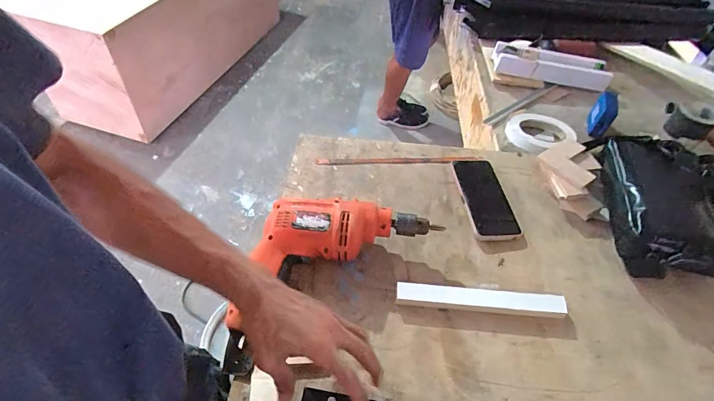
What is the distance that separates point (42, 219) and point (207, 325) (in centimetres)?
56.9

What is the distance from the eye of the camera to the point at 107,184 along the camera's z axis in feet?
1.209

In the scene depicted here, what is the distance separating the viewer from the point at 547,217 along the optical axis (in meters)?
0.633

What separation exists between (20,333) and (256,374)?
0.268 m

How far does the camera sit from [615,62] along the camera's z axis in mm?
982

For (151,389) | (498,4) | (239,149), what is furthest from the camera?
(239,149)

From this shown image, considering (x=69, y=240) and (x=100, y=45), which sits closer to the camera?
(x=69, y=240)

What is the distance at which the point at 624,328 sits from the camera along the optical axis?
519 millimetres

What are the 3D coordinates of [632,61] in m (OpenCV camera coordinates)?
(0.678, -0.343, 0.958)

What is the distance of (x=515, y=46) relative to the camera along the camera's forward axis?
0.920 meters

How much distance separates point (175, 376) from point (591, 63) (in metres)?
1.011

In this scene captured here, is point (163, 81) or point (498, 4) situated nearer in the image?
point (498, 4)

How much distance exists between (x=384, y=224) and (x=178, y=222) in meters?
0.268

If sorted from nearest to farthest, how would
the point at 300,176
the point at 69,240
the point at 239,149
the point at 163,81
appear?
the point at 69,240
the point at 300,176
the point at 163,81
the point at 239,149

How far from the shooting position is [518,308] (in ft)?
1.716

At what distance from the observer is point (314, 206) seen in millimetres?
551

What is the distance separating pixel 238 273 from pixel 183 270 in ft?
0.198

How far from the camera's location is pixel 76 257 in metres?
0.278

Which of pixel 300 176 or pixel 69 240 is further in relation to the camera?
pixel 300 176

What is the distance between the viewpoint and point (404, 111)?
1.960 metres

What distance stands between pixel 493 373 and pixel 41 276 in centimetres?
46.6

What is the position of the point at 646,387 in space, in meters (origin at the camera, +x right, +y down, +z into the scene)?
(0.352, 0.227, 0.474)

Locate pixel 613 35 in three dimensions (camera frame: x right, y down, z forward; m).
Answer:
(0.712, -0.459, 1.082)
